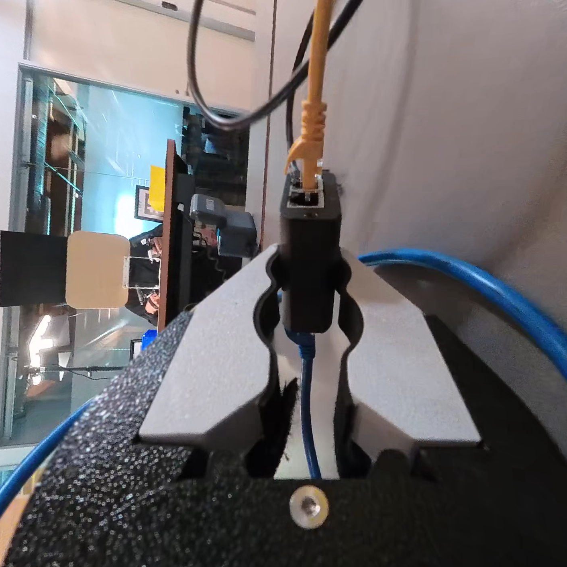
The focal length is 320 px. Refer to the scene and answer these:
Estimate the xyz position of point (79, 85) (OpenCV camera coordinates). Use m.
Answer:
(-2.111, -2.063, 3.538)

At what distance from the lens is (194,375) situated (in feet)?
0.253

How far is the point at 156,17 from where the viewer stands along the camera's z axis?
3.690 m

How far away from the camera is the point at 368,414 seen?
6.7cm

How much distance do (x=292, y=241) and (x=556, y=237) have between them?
0.243ft

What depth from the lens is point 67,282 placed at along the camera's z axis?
1464 millimetres

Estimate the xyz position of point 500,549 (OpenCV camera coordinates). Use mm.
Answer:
(31, 37, 43)

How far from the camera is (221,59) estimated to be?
3874 millimetres

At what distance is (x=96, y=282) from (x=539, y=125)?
5.561 feet

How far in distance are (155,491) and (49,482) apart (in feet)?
0.062

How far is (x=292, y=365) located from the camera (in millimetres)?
269

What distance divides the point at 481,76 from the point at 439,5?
4.5cm

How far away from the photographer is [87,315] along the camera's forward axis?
11.861 feet

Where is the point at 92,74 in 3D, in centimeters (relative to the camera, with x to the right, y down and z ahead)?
(-197.5, -218.6, 353.0)

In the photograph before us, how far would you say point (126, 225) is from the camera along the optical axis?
3.652m

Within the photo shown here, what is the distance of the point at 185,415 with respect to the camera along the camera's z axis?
0.224 ft

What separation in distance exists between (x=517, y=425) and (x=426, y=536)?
3.3cm
